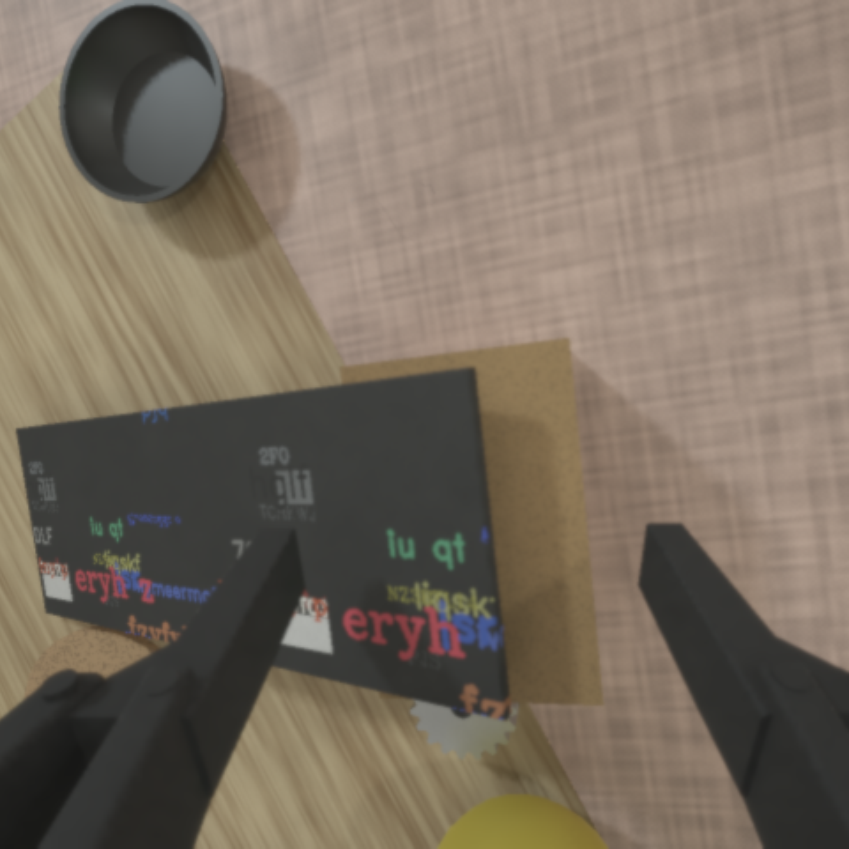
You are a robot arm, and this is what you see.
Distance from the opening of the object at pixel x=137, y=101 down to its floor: 12 mm
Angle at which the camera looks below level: 73°
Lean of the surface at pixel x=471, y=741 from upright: 89°
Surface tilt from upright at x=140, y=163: 90°
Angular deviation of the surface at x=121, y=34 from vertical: 32°
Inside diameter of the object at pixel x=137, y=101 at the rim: 62 mm
